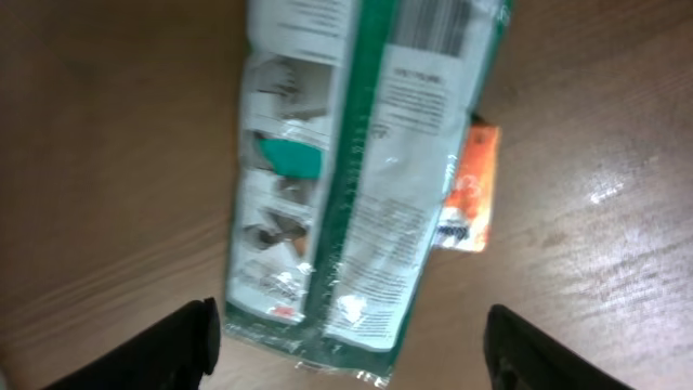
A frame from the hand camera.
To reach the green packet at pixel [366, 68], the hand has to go right.
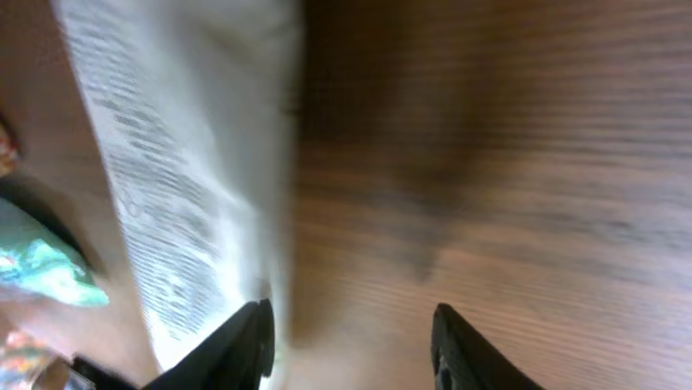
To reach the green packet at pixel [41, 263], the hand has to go left.
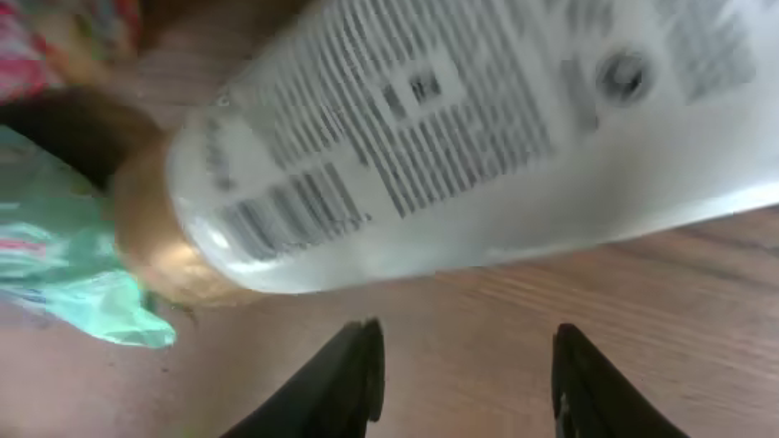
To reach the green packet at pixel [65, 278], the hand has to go left.
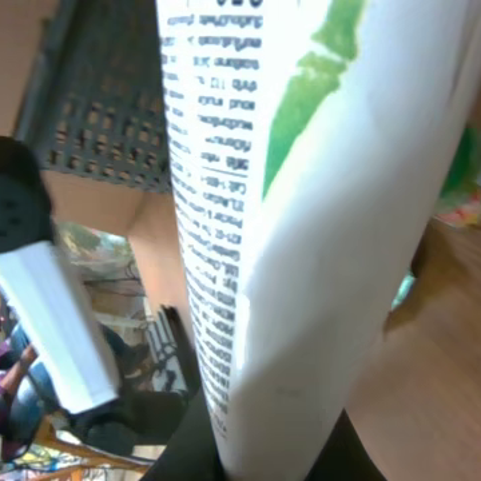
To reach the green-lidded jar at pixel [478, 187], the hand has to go right.
